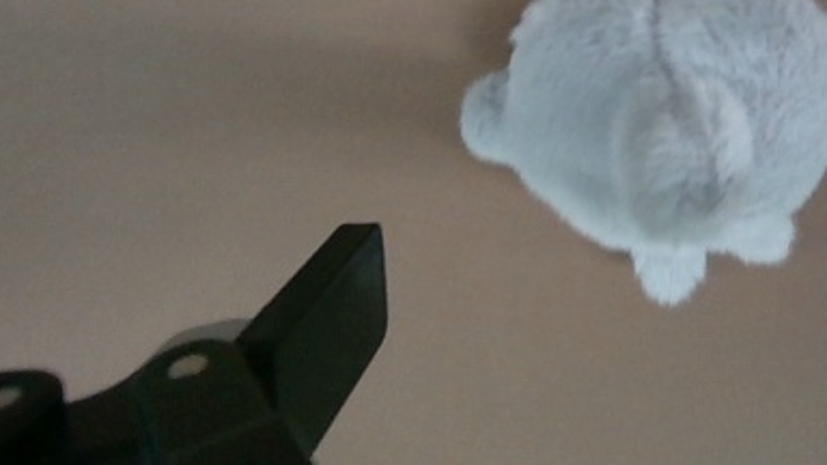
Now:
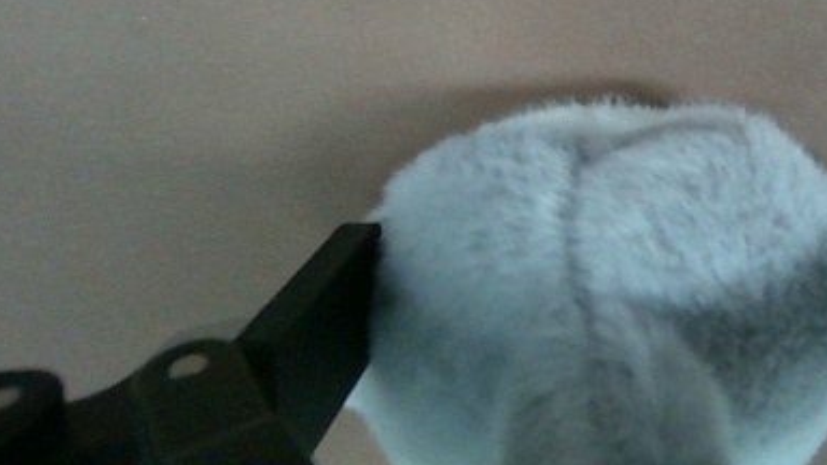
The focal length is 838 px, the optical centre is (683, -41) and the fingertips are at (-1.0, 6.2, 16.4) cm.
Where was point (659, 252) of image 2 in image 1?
[712, 42]
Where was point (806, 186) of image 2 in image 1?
[808, 14]
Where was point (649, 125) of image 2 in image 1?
out of view
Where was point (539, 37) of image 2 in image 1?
out of view
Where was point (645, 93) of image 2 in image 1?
out of view
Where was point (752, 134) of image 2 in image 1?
out of view
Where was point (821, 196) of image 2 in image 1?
[818, 23]
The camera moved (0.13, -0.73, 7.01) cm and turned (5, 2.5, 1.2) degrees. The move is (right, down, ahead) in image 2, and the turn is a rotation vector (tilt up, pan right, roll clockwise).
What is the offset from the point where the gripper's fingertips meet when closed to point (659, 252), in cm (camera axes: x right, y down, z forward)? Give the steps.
In image 1: (712, 42)
Lens distortion: small
Without the rotation = (712, 42) rotated by (-5, -2.5, -1.2) degrees = (678, 116)
Parallax in y = 116 - 252 = -136 px
Pixels from centre = 116 - (-41) = 157 px
Depth = (focal length * move down - pixels from centre * move ahead) / parallax = (838 * (-0.73) - 157 * 7.01) / (-136) = (-611.74 - 1100.57) / (-136) = -1712.31 / (-136) = 12.6 cm
Right of the camera = (x - centre x) * depth / focal length = (659 - 683) * 12.6 / 838 = -0.4 cm
Down from the camera = (y - centre y) * depth / focal length = (252 - (-41)) * 12.6 / 838 = 4.4 cm
From the fingertips = (right, down, depth) - fingertips = (-0.4, 4.4, 12.6) - (-1.0, 6.2, 16.4) = (0.6, -1.8, -3.8) cm
Between the fingers? no
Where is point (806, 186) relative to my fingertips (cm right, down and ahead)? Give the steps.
In image 1: (808, 14)
Lens distortion: small
Without the rotation = (808, 14) rotated by (-5, -2.5, -1.2) degrees = (774, 85)
Parallax in y = 85 - 186 = -101 px
Pixels from centre = 85 - (-41) = 126 px
Depth = (focal length * move down - pixels from centre * move ahead) / parallax = (838 * (-0.73) - 126 * 7.01) / (-101) = (-611.74 - 883.26) / (-101) = -1495 / (-101) = 14.8 cm
Right of the camera = (x - centre x) * depth / focal length = (806 - 683) * 14.8 / 838 = 2.2 cm
Down from the camera = (y - centre y) * depth / focal length = (186 - (-41)) * 14.8 / 838 = 4.0 cm
From the fingertips = (right, down, depth) - fingertips = (2.2, 4.0, 14.8) - (-1.0, 6.2, 16.4) = (3.2, -2.2, -1.6) cm
Between the fingers? no
